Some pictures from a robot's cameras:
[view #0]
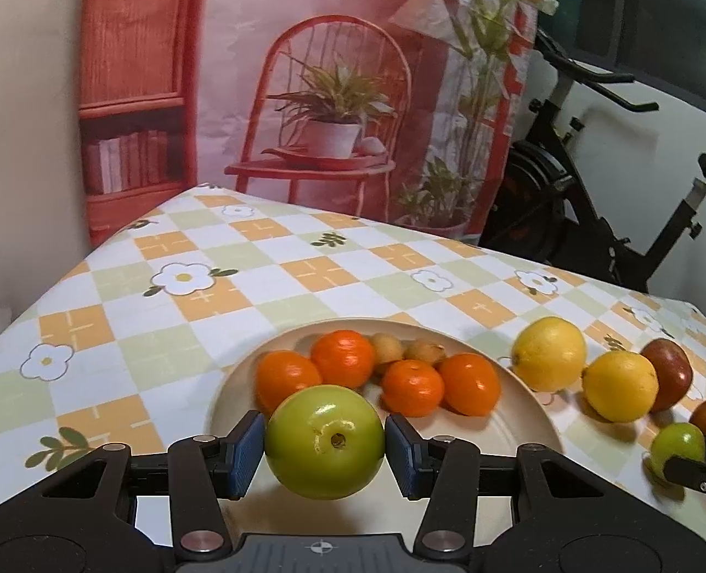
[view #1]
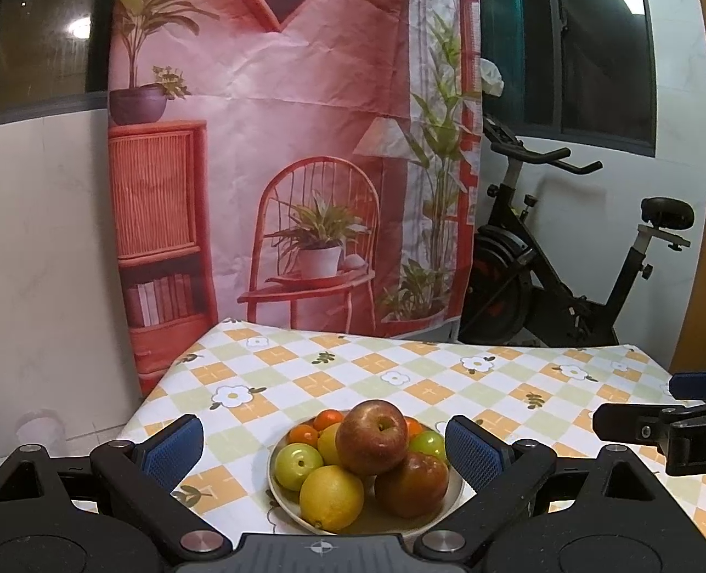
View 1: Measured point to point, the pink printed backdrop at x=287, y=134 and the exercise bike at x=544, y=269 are 102.9 centimeters apart.
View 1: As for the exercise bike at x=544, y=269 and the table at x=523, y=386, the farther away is the exercise bike.
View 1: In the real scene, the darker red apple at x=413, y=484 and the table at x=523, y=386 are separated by 33.7 centimeters, point to point.
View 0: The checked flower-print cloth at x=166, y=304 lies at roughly 29.7 centimeters from the camera.
